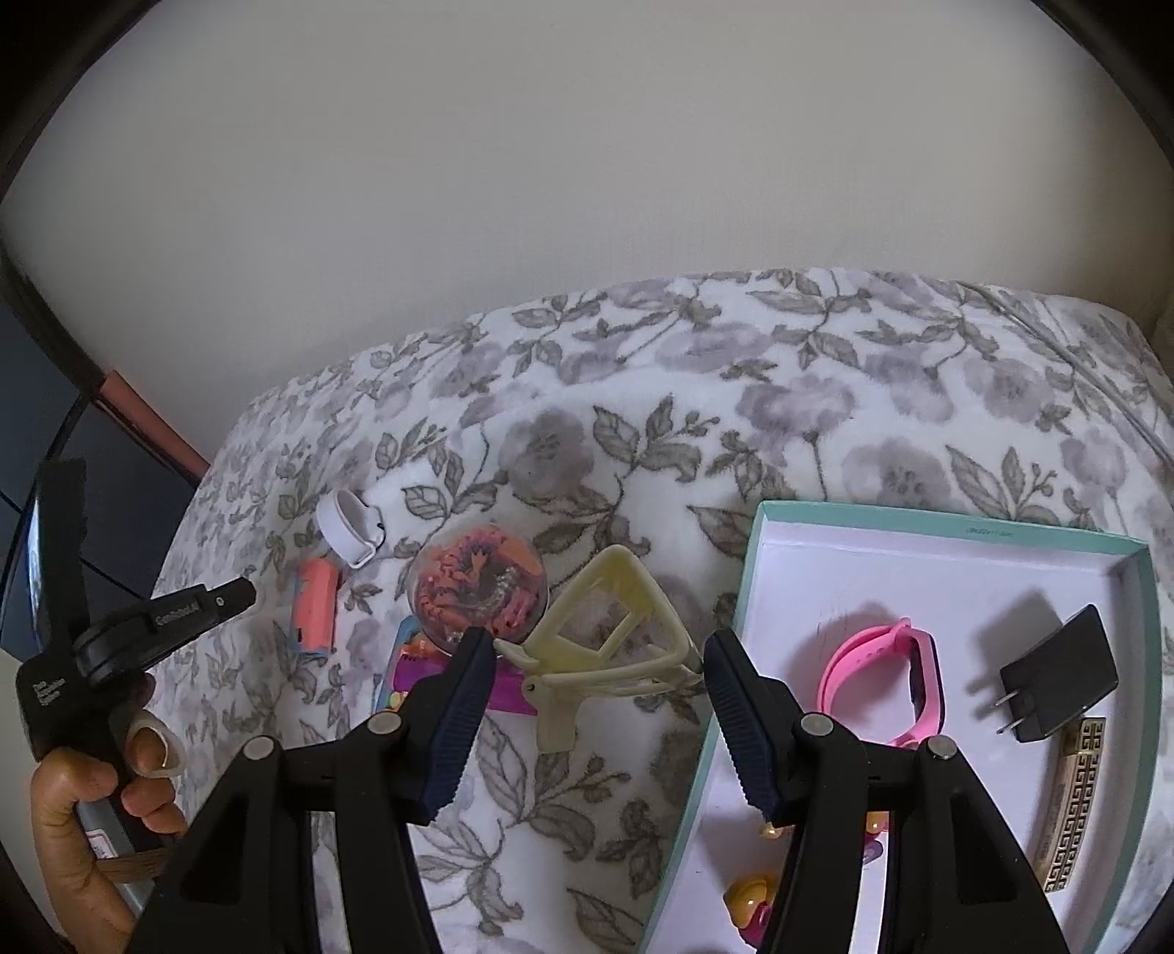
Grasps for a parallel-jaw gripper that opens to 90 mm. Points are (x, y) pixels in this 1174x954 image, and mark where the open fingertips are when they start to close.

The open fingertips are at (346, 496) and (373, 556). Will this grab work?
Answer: Yes

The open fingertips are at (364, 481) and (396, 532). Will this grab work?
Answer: No

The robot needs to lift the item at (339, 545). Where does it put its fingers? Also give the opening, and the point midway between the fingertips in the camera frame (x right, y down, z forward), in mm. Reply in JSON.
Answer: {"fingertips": [[329, 550], [383, 509]], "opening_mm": 59, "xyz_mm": [-174, 10, 293]}

